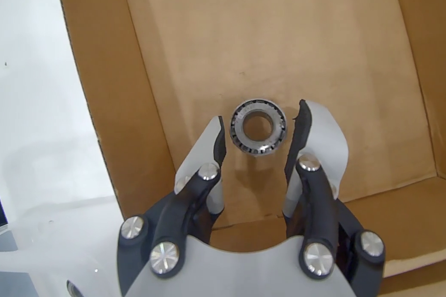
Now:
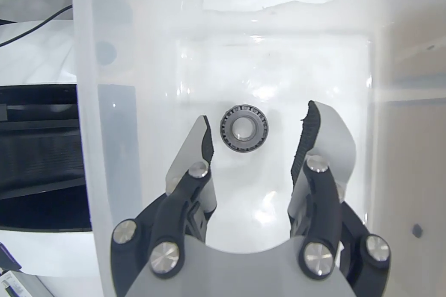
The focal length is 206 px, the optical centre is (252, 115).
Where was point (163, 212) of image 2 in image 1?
on the gripper
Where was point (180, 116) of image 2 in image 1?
[53, 272]
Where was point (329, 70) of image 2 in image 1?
hidden
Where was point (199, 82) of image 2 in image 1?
[54, 249]
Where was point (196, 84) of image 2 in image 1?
[53, 251]
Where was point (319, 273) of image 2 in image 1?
on the gripper
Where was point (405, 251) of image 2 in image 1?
out of view
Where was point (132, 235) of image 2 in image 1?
on the gripper
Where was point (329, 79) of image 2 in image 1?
hidden
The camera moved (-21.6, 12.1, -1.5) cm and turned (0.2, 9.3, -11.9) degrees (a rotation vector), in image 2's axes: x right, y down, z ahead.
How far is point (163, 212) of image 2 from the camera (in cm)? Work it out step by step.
Same point in image 1: it moves with the camera, so can't triangulate
Depth ≈ 7.1 cm
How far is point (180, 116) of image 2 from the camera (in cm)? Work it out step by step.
Same point in image 1: (53, 272)
Lens distortion: too large to triangulate
Depth ≈ 17.3 cm
